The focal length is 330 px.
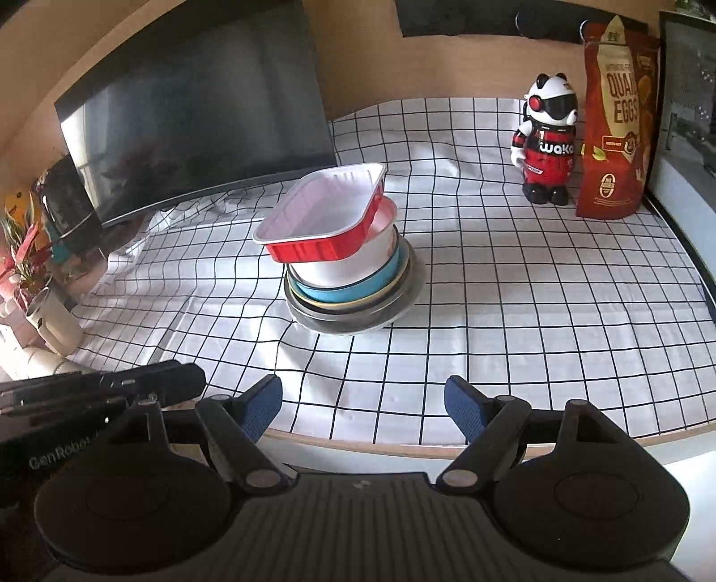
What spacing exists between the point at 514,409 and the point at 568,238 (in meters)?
0.507

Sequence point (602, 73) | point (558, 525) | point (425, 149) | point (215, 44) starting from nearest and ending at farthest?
1. point (558, 525)
2. point (602, 73)
3. point (215, 44)
4. point (425, 149)

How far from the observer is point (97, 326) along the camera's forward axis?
567mm

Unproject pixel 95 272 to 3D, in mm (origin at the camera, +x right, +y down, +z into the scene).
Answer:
(-779, -85, 738)

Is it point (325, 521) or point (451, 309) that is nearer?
point (325, 521)

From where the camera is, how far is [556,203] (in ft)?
1.755

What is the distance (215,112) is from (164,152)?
17.1 cm

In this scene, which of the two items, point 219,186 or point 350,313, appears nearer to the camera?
point 350,313

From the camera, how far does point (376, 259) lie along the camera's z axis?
1.177 feet

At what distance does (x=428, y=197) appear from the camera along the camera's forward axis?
608 millimetres

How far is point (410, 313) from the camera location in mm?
436

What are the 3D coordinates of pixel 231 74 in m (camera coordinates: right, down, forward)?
(-0.230, -0.400, 0.453)

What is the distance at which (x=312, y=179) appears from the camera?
0.411 metres

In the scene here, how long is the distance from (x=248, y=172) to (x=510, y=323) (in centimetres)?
53.4

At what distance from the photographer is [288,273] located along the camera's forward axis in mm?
417

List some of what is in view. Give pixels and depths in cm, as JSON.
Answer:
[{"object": "red foil tray", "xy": [322, 215], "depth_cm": 40.2}, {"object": "red snack bag", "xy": [617, 121], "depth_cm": 34.2}, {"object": "dark monitor", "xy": [197, 112], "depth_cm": 51.2}]

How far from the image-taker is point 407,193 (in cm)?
60.8

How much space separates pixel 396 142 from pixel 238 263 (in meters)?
0.374
